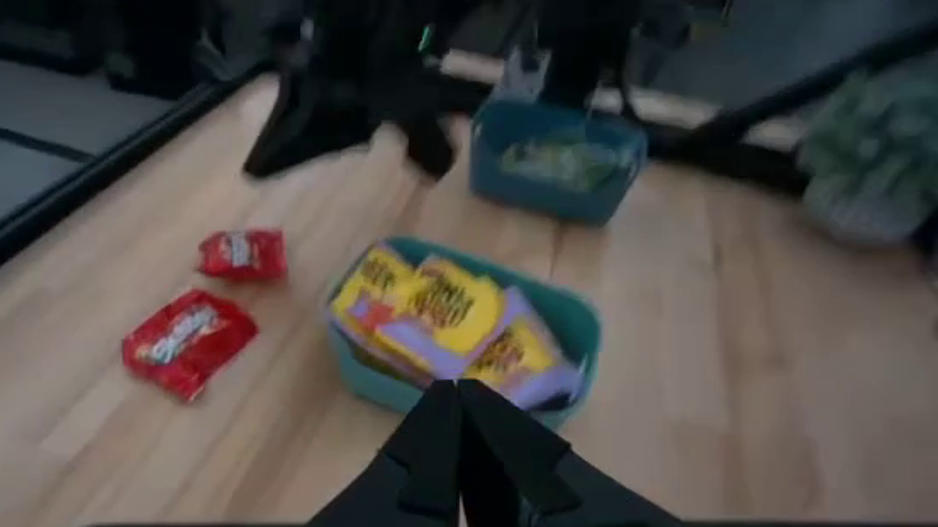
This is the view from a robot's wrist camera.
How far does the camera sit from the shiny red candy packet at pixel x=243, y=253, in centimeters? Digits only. 40.6
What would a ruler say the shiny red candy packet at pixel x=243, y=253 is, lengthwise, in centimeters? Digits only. 6.1
